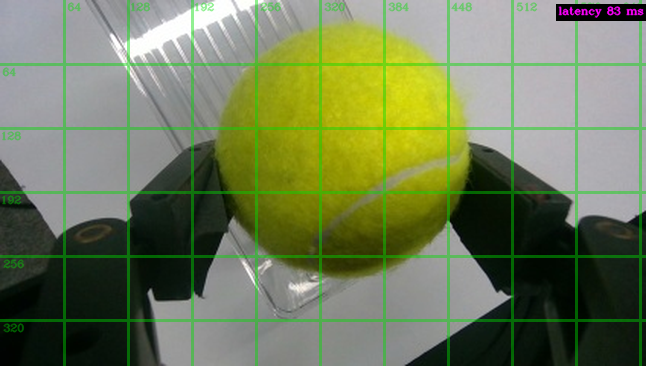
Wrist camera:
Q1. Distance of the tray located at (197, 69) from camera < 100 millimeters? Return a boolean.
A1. False

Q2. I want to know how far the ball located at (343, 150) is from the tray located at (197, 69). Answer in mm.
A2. 187 millimeters.

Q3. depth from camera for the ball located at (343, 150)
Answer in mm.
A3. 58 millimeters.

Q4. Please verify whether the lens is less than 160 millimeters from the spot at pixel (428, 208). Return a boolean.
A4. True

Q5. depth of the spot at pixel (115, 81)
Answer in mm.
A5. 203 millimeters.

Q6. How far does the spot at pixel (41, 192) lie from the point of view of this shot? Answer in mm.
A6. 202 millimeters.

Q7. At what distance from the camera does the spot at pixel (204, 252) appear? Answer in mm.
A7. 86 millimeters.

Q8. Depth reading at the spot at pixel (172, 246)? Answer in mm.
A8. 73 millimeters.

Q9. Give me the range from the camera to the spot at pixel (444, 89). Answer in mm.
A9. 67 millimeters.

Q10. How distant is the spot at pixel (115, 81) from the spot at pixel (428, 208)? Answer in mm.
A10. 214 millimeters.

